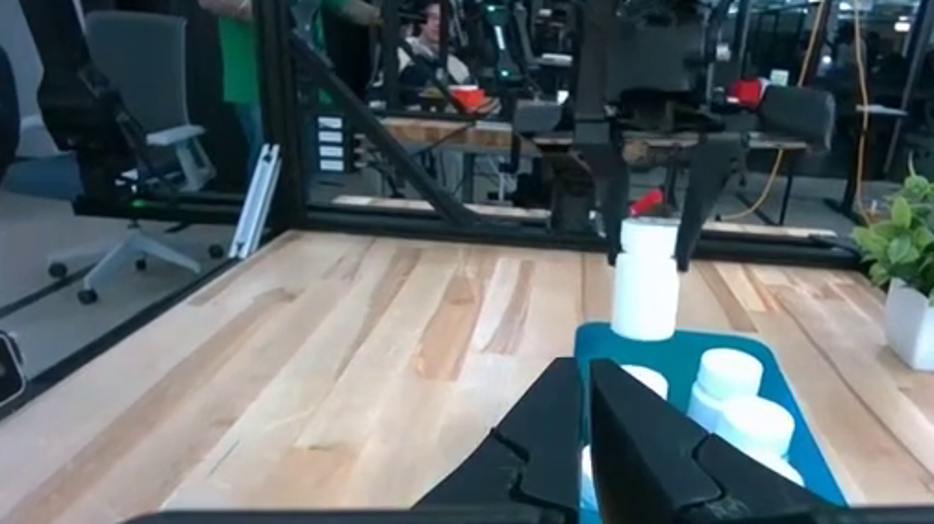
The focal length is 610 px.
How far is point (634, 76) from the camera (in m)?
0.316
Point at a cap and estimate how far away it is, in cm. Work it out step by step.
Location: (645, 237)
Opposite edges: (621, 237), (677, 237)
Size in the image = 677 - 621 = 56 px
Physical size: about 3.3 cm
Distance from the camera = focal length * physical size / size in the image = 610 * 3.3 / 56 = 35.9 cm
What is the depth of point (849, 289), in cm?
69.2
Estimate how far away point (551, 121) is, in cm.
37.8
